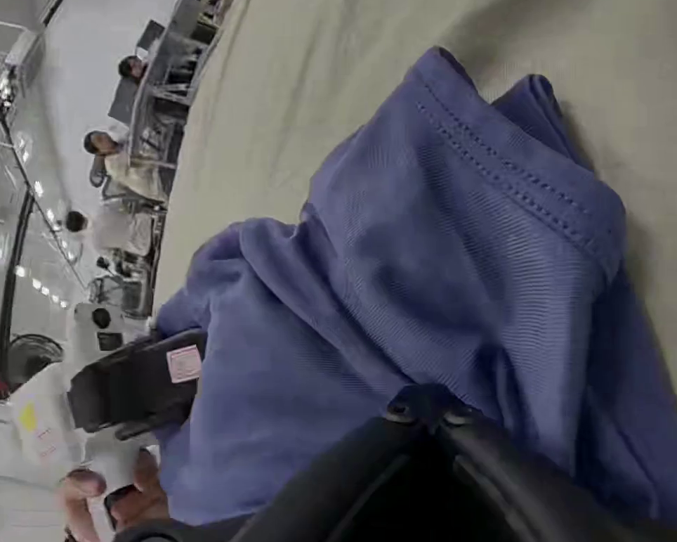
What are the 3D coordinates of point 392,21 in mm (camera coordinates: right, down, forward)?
(23, -125, 173)

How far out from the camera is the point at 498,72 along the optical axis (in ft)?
0.369

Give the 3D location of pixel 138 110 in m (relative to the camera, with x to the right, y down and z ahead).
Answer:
(-1.035, -0.743, 1.758)

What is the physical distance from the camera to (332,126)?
8.36 inches

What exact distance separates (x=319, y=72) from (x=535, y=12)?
0.177 metres

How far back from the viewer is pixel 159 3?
7.368 m

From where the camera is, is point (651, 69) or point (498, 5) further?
point (498, 5)

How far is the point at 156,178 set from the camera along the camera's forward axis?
9.088 ft

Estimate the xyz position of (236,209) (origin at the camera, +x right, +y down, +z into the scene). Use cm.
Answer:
(-10.1, -5.7, 38.4)

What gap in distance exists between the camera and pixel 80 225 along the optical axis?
332.7 centimetres

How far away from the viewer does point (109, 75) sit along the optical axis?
876.8cm

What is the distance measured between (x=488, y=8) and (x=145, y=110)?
2.241m

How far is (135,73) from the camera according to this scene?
107.02 inches

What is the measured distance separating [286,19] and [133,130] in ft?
6.165

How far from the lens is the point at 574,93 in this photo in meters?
0.084

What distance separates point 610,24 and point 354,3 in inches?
7.54

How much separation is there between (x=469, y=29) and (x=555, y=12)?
0.038 metres

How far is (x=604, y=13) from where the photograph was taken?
76 mm

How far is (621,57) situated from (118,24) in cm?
1137.6
